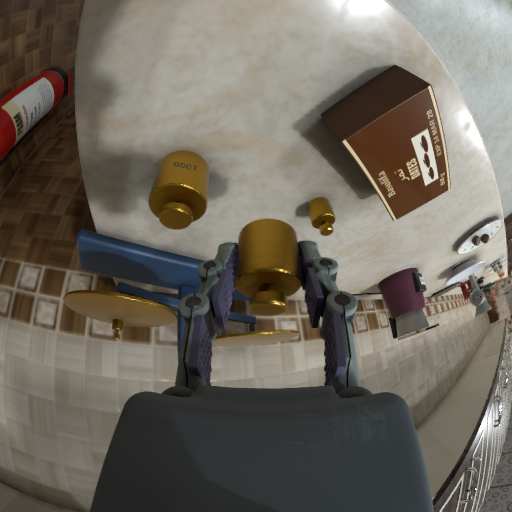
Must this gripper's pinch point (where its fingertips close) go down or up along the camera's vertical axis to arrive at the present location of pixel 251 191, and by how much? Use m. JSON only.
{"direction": "up", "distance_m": 0.082}

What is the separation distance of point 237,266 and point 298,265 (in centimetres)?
3.8

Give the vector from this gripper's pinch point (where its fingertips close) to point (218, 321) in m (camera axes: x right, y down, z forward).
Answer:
(-0.027, 0.025, -0.032)

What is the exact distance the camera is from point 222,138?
6.99 inches

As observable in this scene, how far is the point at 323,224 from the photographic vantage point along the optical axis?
247mm

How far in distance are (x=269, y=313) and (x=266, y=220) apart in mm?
59

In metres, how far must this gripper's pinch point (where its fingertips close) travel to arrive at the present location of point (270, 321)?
0.467

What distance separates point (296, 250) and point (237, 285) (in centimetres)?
4.3

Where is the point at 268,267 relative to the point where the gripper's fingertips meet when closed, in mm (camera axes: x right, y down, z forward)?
(-1, -2, -20)

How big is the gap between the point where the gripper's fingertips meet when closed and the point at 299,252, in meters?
0.024

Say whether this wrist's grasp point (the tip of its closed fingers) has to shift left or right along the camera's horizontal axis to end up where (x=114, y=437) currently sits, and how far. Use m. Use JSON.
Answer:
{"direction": "left", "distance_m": 0.042}

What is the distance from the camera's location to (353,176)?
0.230 meters

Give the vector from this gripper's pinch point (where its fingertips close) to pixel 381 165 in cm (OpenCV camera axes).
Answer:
(10.0, -8.6, 1.5)

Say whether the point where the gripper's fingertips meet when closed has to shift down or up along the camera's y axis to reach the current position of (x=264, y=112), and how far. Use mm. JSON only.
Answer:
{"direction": "up", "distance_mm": 130}

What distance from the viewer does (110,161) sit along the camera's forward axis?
17.3 centimetres

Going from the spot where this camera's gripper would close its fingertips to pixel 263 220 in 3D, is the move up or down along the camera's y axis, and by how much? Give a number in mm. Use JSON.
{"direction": "up", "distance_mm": 31}

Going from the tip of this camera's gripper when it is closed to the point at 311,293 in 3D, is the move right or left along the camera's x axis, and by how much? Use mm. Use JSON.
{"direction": "right", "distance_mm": 20}

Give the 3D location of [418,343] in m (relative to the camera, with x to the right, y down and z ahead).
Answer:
(0.808, 0.435, 0.816)

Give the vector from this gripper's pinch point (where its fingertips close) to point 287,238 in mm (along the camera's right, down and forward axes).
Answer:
(12, -19, -4)

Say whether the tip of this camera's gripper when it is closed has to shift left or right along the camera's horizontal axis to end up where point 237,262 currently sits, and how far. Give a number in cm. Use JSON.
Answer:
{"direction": "left", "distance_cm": 1.9}
